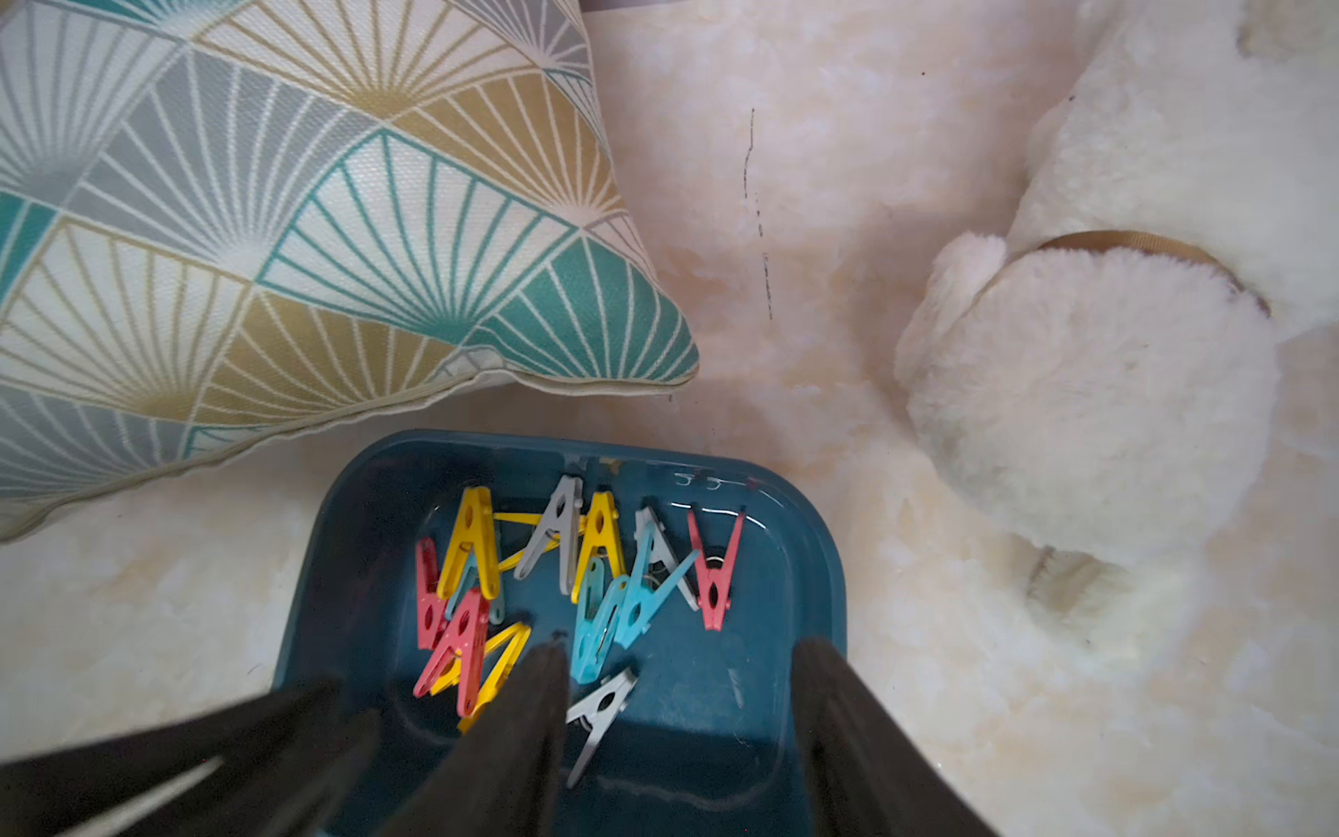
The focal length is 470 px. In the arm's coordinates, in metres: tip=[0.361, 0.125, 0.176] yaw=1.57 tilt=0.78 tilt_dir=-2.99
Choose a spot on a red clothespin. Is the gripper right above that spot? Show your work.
Red clothespin: at (713, 579)
Where the gripper would land: (719, 615)
Gap right in the picture ≈ -0.002 m
Gap up in the picture ≈ 0.016 m
Picture right, in the arm's axes = (cos(yaw), sin(yaw)) = (cos(1.57), sin(1.57)) = (0.001, 1.000)
Picture up, in the arm's axes = (-sin(yaw), cos(yaw)) = (-1.000, 0.001)
Move = gap right * picture right + gap up * picture up = -0.002 * (0.001, 1.000) + 0.016 * (-1.000, 0.001) = (-0.016, -0.002) m
Target = tip + move = (0.361, 0.125) + (-0.016, -0.002) = (0.345, 0.123) m
Length of the move = sqrt((-0.016)^2 + (-0.002)^2) = 0.016 m
Lined up (within 0.02 m)? 0.016 < 0.02, so yes
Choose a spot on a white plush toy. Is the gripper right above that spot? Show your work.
White plush toy: at (1085, 367)
Where the gripper would land: (719, 615)
Gap right in the picture ≈ 0.132 m
Gap up in the picture ≈ 0.083 m
Picture right, in the arm's axes = (cos(yaw), sin(yaw)) = (cos(1.57), sin(1.57)) = (0.001, 1.000)
Picture up, in the arm's axes = (-sin(yaw), cos(yaw)) = (-1.000, 0.001)
Move = gap right * picture right + gap up * picture up = 0.132 * (0.001, 1.000) + 0.083 * (-1.000, 0.001) = (-0.083, 0.132) m
Target = tip + move = (0.361, 0.125) + (-0.083, 0.132) = (0.278, 0.257) m
Length of the move = sqrt((-0.083)^2 + 0.132^2) = 0.156 m
Lined up (within 0.02 m)? 0.156 >= 0.02, so no
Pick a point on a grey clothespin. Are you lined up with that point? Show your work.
Grey clothespin: at (602, 704)
Where the gripper would land: (719, 615)
Gap right in the picture ≈ -0.061 m
Gap up in the picture ≈ -0.042 m
Picture right, in the arm's axes = (cos(yaw), sin(yaw)) = (cos(1.57), sin(1.57)) = (0.001, 1.000)
Picture up, in the arm's axes = (-sin(yaw), cos(yaw)) = (-1.000, 0.001)
Move = gap right * picture right + gap up * picture up = -0.061 * (0.001, 1.000) + (-0.042) * (-1.000, 0.001) = (0.042, -0.061) m
Target = tip + move = (0.361, 0.125) + (0.042, -0.061) = (0.403, 0.064) m
Length of the move = sqrt(0.042^2 + (-0.061)^2) = 0.074 m
Lined up (within 0.02 m)? 0.074 >= 0.02, so no
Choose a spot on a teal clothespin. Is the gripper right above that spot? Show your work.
Teal clothespin: at (471, 562)
Where the gripper would land: (719, 615)
Gap right in the picture ≈ -0.138 m
Gap up in the picture ≈ 0.022 m
Picture right, in the arm's axes = (cos(yaw), sin(yaw)) = (cos(1.57), sin(1.57)) = (0.001, 1.000)
Picture up, in the arm's axes = (-sin(yaw), cos(yaw)) = (-1.000, 0.001)
Move = gap right * picture right + gap up * picture up = -0.138 * (0.001, 1.000) + 0.022 * (-1.000, 0.001) = (-0.022, -0.138) m
Target = tip + move = (0.361, 0.125) + (-0.022, -0.138) = (0.339, -0.013) m
Length of the move = sqrt((-0.022)^2 + (-0.138)^2) = 0.140 m
Lined up (within 0.02 m)? 0.140 >= 0.02, so no
